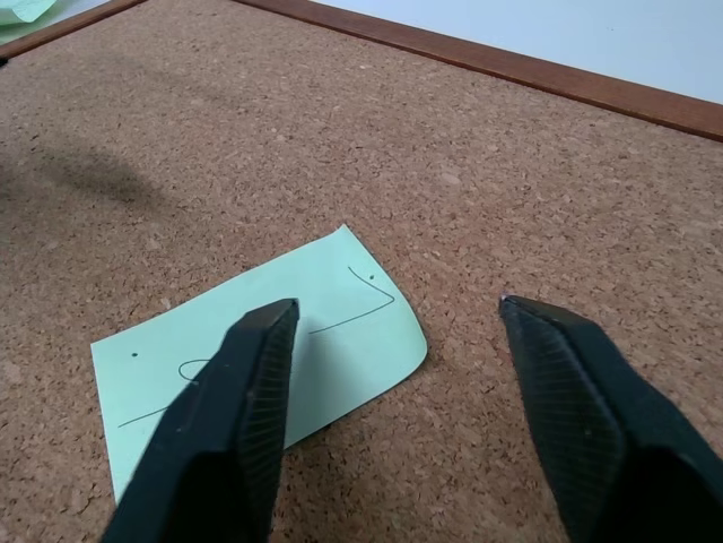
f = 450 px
Prompt: is the spot at pixel [277, 292] nearer to camera compared to the spot at pixel [477, 152]
Response: Yes

Prompt: Tell which is farther away: the spot at pixel [293, 223] or the spot at pixel [282, 471].
Response: spot at pixel [293, 223]

Prompt: Distance of the spot at pixel [418, 519] from the lens (inches)? Digits only.
Response: 3.2

